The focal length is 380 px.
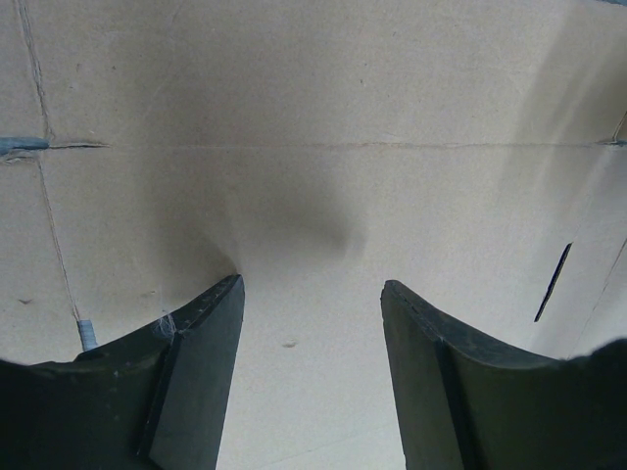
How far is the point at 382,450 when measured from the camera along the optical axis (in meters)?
0.259

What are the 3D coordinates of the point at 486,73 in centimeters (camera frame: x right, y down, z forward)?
(6.9, -6.5, 15.2)

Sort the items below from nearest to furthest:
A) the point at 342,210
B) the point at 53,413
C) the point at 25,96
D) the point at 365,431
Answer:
the point at 53,413 → the point at 25,96 → the point at 342,210 → the point at 365,431

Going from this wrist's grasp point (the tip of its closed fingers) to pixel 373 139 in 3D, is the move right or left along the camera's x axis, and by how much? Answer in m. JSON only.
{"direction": "right", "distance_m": 0.025}

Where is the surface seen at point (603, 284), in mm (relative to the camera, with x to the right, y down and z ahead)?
(212, 35, 277)

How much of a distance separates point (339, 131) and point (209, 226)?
0.058 meters

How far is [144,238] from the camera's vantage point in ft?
0.420

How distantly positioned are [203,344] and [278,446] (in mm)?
142

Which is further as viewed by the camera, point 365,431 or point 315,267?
point 365,431

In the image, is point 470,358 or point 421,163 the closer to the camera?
point 470,358

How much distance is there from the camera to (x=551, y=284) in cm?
24.8

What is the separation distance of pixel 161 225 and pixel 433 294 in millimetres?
141

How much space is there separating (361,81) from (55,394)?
0.123 meters

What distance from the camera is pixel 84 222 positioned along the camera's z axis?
118 millimetres

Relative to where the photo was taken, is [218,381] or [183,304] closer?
[218,381]

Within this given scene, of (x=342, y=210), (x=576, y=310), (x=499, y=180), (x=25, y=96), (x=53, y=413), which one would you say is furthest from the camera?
(x=576, y=310)

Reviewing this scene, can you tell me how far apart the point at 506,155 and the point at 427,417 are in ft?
0.448

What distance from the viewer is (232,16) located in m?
0.109

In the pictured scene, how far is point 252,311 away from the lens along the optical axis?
0.160 m

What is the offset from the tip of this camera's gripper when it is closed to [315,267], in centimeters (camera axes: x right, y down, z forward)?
(0.3, -0.4, 1.3)

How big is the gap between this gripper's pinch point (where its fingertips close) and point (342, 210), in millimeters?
31

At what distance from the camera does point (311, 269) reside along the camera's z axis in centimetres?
16.2

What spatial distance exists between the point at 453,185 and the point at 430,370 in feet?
0.359

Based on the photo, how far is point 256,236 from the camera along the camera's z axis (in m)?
0.145

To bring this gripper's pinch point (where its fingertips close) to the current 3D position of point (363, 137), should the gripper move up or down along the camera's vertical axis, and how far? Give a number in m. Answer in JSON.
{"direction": "up", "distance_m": 0.054}

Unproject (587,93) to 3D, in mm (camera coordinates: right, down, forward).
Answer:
(130, -68, 180)

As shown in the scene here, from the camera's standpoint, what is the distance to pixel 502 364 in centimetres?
6.4
